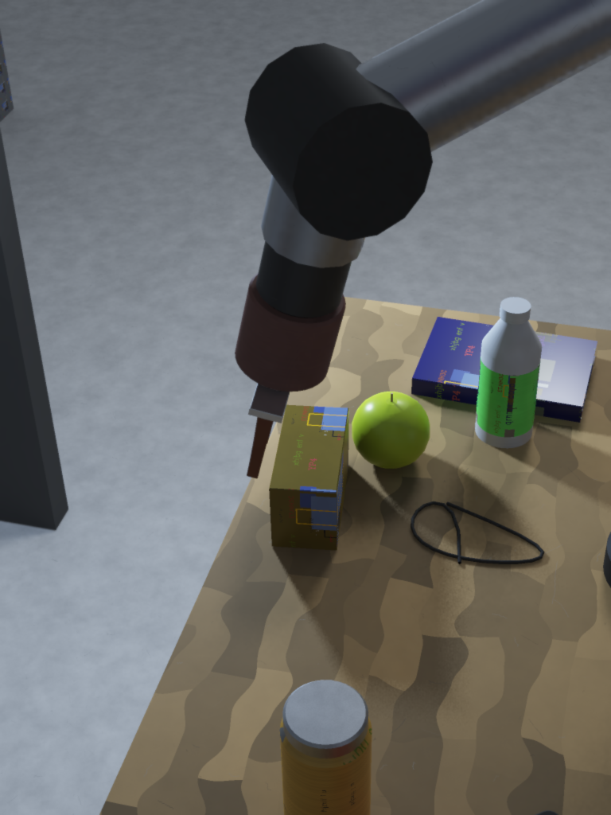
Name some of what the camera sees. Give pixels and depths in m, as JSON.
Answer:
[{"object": "book", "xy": [461, 360], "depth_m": 1.431}, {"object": "box", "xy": [309, 477], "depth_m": 1.196}]

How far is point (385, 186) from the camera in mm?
734

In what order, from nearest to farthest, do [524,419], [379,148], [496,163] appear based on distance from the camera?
[379,148] → [524,419] → [496,163]

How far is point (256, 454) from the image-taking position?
2.929 feet

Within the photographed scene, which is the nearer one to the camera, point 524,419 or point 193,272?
point 524,419

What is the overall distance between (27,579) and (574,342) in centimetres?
143.1

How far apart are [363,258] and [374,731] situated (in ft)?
8.224

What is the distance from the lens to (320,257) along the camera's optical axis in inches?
30.55

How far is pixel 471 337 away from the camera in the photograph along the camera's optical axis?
146.8 cm

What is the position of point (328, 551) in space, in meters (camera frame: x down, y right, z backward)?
(0.138, 0.023, -1.225)

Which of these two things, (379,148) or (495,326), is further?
(495,326)

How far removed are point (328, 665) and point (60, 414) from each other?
1.936 m

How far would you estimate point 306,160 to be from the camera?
0.707 metres

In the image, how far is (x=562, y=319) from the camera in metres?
3.213

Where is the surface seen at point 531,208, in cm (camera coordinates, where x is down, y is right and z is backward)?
(-57.1, 64.9, -366.6)

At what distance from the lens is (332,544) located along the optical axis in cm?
122.0

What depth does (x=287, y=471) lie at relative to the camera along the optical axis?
1.204 metres

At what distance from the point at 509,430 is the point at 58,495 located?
1.485 metres
